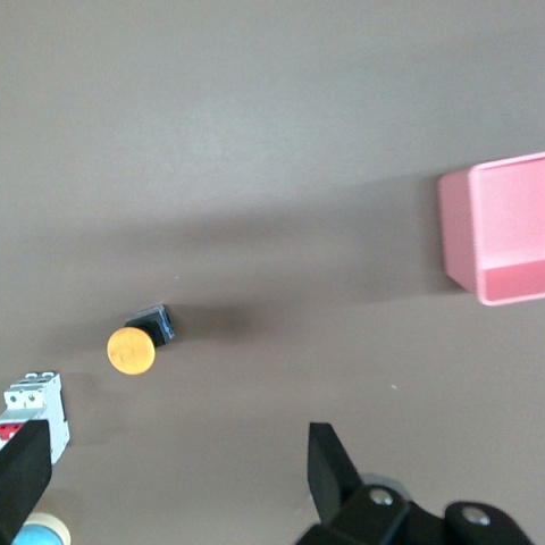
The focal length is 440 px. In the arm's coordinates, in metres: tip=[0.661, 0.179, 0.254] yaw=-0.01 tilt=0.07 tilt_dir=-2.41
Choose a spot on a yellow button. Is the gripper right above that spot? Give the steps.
Yellow button: pixel (131, 346)
Going straight down, the gripper lands at: (213, 292)
Offset right in the picture ≈ -0.063 m
Offset up in the picture ≈ -0.029 m
Picture right, in the arm's axes = (cos(yaw), sin(yaw)) = (cos(-0.01), sin(-0.01)) = (1.000, -0.010)
Picture up, in the arm's axes = (-sin(yaw), cos(yaw)) = (0.010, 1.000)
Move = offset right * picture right + offset up * picture up = -0.063 * (1.000, -0.010) + (-0.029) * (0.010, 1.000) = (-0.063, -0.028) m
Goal = tip + move = (0.661, 0.179) + (-0.063, -0.028) = (0.598, 0.151) m
Distance to move = sqrt((-0.063)^2 + (-0.028)^2) = 0.069 m
Lined up (within 0.02 m)? 0.069 >= 0.02, so no
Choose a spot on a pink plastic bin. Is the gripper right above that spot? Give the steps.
Pink plastic bin: pixel (506, 210)
Going straight down, the gripper lands at: (213, 292)
Offset right in the picture ≈ 0.265 m
Offset up in the picture ≈ 0.076 m
Picture right, in the arm's axes = (cos(yaw), sin(yaw)) = (cos(-0.01), sin(-0.01)) = (1.000, -0.010)
Picture up, in the arm's axes = (-sin(yaw), cos(yaw)) = (0.010, 1.000)
Move = offset right * picture right + offset up * picture up = 0.265 * (1.000, -0.010) + 0.076 * (0.010, 1.000) = (0.266, 0.073) m
Goal = tip + move = (0.661, 0.179) + (0.266, 0.073) = (0.927, 0.252) m
Distance to move = sqrt(0.266^2 + 0.073^2) = 0.276 m
Lined up (within 0.02 m)? 0.276 >= 0.02, so no
